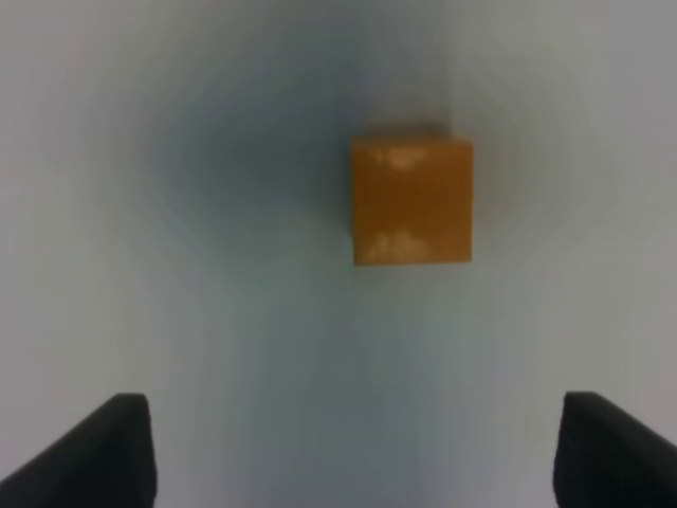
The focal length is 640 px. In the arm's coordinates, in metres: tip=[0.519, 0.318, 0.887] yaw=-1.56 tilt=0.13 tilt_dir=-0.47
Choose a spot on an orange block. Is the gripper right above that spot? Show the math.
Orange block: at (413, 182)
Spot straight below the gripper: (329, 232)
Offset right in the picture ≈ 0.026 m
Offset up in the picture ≈ 0.028 m
Picture right, in the arm's axes = (cos(yaw), sin(yaw)) = (cos(-1.56), sin(-1.56)) = (0.011, -1.000)
Picture up, in the arm's axes = (-sin(yaw), cos(yaw)) = (1.000, 0.011)
Move = offset right * picture right + offset up * picture up = 0.026 * (0.011, -1.000) + 0.028 * (1.000, 0.011) = (0.028, -0.026) m
New position = tip + move = (0.519, 0.318) + (0.028, -0.026) = (0.547, 0.292) m
Length of the move = sqrt(0.028^2 + (-0.026)^2) = 0.038 m
Lined up (within 0.02 m)? 0.038 >= 0.02, so no
